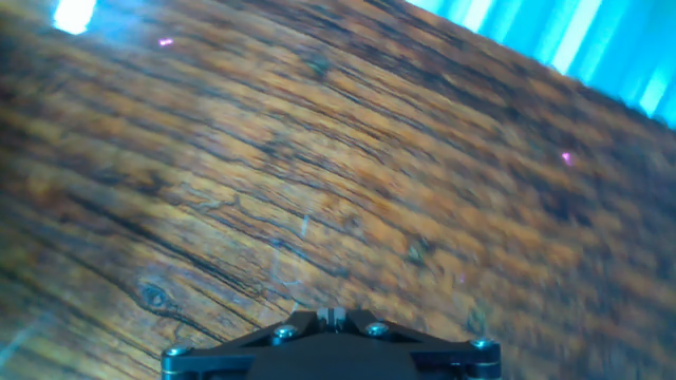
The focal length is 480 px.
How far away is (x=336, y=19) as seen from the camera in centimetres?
39.4

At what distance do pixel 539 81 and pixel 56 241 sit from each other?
0.435m

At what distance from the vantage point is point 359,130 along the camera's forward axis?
0.404 metres

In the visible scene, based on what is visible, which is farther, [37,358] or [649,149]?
[37,358]

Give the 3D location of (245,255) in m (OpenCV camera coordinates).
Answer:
(-0.084, 0.061, 0.419)

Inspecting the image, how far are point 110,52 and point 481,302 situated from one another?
0.380 meters

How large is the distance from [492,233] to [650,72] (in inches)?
7.21

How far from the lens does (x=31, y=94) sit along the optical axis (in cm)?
40.7

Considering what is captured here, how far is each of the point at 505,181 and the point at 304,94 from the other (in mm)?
185

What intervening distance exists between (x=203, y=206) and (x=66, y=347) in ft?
0.597

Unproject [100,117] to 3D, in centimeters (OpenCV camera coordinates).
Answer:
(-20.4, -5.8, 40.8)

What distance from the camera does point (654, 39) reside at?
38.9 centimetres

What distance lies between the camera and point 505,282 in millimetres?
414

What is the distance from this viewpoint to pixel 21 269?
1.393 feet

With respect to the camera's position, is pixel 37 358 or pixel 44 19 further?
pixel 37 358

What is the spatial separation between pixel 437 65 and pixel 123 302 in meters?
0.342

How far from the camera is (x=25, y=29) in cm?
40.0

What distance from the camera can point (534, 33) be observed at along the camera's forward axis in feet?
1.285

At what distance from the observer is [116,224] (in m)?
0.418

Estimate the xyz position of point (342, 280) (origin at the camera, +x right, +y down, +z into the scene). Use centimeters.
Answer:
(0.1, 8.3, 41.8)
